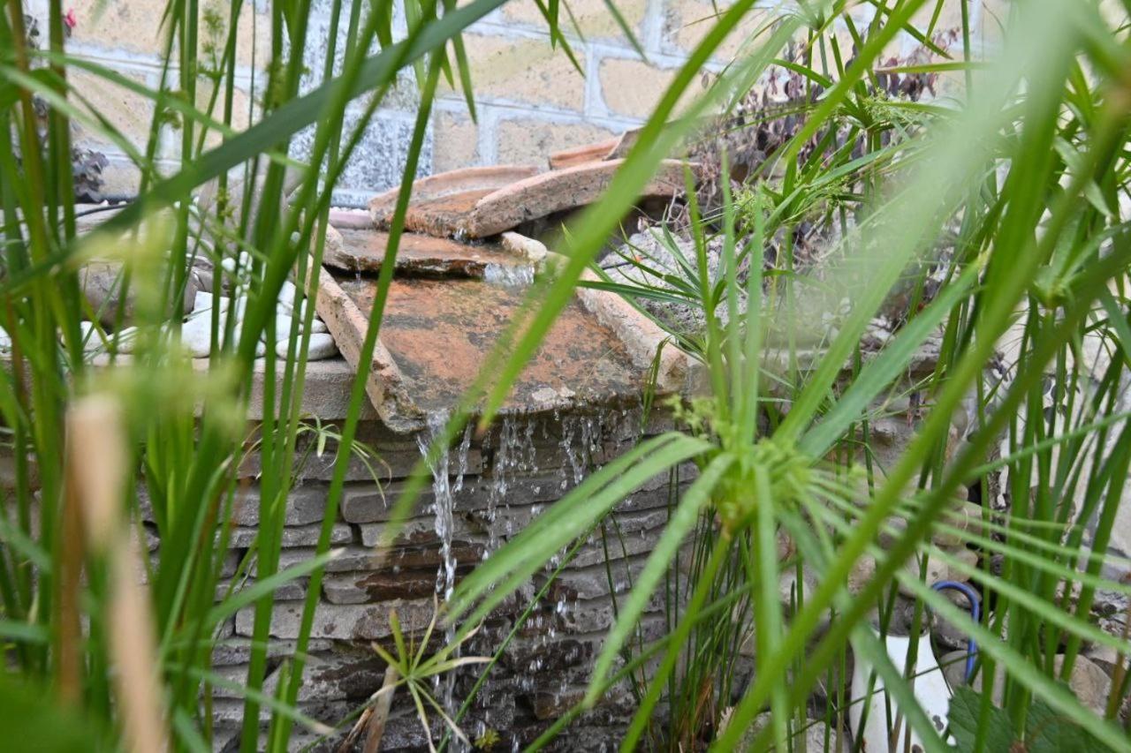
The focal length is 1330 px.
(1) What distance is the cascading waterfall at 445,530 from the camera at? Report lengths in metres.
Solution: 1.41
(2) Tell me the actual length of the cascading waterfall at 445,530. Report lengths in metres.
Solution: 0.35
